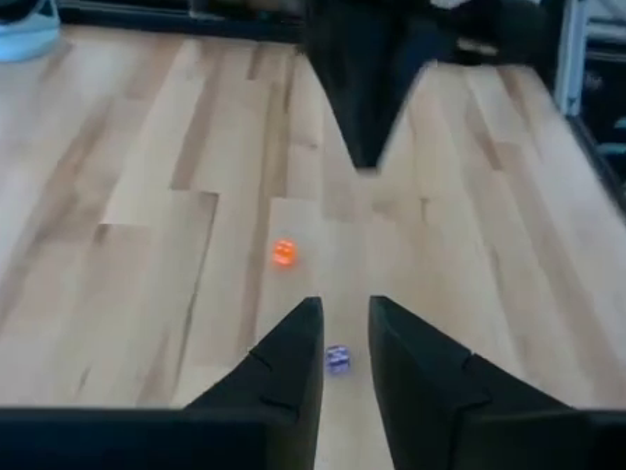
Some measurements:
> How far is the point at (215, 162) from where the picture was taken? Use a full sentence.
The distance between the lens and the point at (215, 162) is 16.2 inches.
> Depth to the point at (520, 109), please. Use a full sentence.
The photo places the point at (520, 109) at a depth of 20.5 inches.
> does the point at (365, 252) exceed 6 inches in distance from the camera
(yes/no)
Yes
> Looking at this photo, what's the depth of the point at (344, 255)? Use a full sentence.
The point at (344, 255) lies at roughly 13.9 inches from the camera.
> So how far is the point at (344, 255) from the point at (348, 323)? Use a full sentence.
The point at (348, 323) lies at a distance from the point at (344, 255) of about 2.4 inches.
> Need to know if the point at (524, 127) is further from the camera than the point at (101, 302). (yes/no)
Yes
